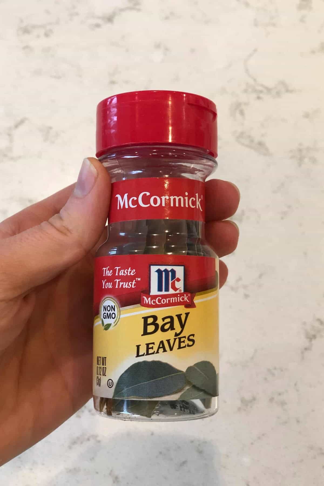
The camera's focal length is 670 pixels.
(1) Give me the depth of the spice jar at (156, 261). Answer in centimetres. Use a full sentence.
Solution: The z-distance from the camera to the spice jar at (156, 261) is 21.4 cm.
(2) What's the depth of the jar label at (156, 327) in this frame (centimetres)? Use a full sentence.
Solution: Seen from the camera, the jar label at (156, 327) lies at a depth of 21.5 cm.
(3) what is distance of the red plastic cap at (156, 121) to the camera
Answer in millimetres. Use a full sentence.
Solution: The distance between the lens and the red plastic cap at (156, 121) is 217 mm.
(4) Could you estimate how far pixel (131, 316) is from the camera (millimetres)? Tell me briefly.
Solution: The depth of pixel (131, 316) is 216 mm.
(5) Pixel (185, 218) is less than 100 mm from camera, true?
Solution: nope
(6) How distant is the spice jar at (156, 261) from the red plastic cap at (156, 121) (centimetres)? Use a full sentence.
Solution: The real-world distance between the red plastic cap at (156, 121) and the spice jar at (156, 261) is approximately 4.5 cm.
